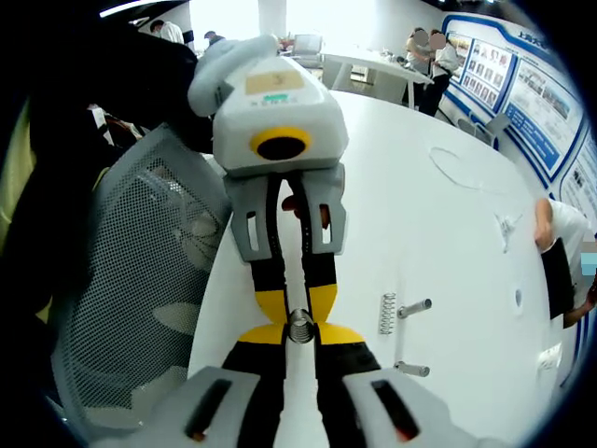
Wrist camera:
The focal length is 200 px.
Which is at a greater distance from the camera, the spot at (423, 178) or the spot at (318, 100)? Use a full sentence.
As for the spot at (423, 178) and the spot at (318, 100), the farther away is the spot at (423, 178).
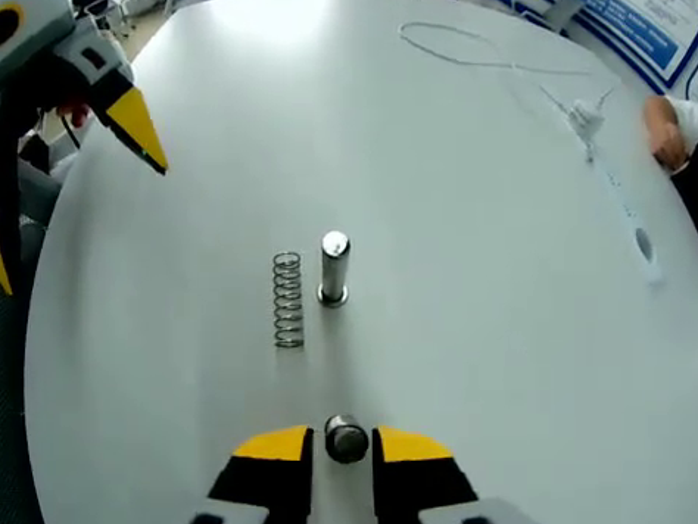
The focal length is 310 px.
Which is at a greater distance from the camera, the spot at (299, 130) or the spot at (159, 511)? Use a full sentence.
As for the spot at (299, 130) and the spot at (159, 511), the farther away is the spot at (299, 130).
